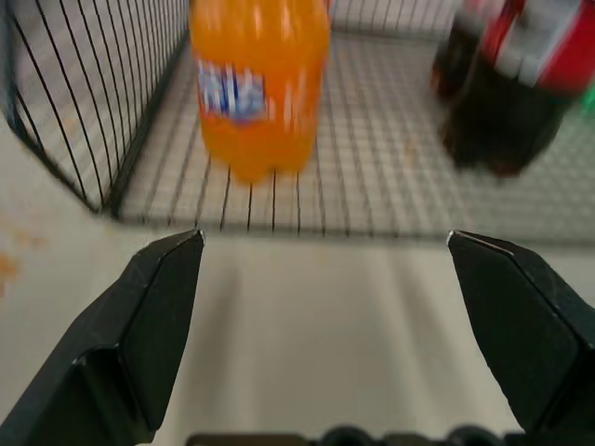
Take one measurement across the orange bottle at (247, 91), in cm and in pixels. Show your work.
True size ≈ 5.8 cm
Endpoints: (199, 91), (320, 91)
Apparent size = 320 - 199 = 121 px
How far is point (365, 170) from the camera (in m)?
0.231
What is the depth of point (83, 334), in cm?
6.1
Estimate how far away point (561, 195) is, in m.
0.235
